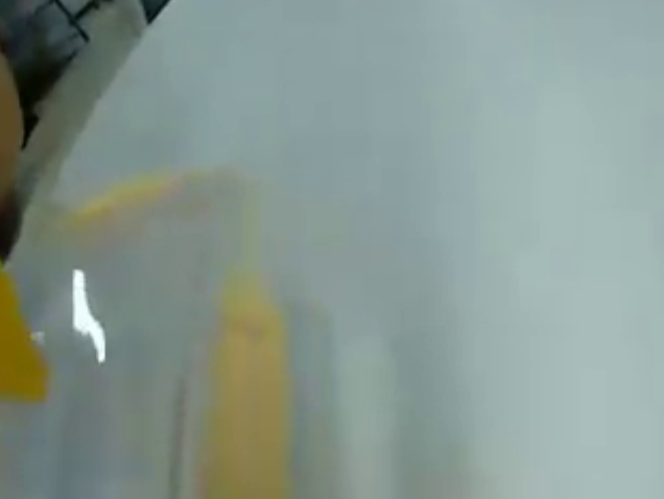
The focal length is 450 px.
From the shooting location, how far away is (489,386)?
0.14 meters

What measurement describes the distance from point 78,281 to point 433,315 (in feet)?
0.73

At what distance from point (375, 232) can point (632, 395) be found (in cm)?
11.9

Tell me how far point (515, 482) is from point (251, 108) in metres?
0.26

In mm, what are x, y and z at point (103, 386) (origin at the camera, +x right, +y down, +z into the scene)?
(-119, 63, 204)

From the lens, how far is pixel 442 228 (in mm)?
180

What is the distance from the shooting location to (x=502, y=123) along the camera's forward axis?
7.98 inches

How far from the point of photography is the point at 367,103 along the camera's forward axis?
243 millimetres

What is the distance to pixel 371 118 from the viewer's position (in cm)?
23.3

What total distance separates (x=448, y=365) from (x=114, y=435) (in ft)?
0.52

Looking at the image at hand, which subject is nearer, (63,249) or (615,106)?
(615,106)

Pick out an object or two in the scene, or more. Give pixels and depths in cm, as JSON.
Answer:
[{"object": "white table", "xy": [641, 258], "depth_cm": 14.3}, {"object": "long side latch", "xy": [245, 448], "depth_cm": 15.8}]

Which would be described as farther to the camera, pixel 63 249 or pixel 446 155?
pixel 63 249

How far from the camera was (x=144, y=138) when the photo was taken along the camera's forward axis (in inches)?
12.51

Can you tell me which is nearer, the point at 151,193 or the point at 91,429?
the point at 91,429

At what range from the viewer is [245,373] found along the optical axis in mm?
175

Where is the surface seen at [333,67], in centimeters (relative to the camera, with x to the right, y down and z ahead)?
(-0.2, -11.9, 27.7)

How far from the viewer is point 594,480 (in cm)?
10.9
